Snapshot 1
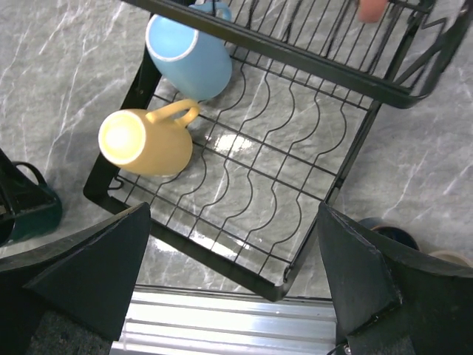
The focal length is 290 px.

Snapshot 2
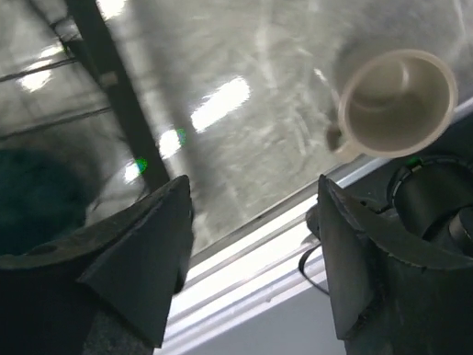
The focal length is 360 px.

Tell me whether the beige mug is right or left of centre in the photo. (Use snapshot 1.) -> left
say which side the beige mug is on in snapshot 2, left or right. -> right
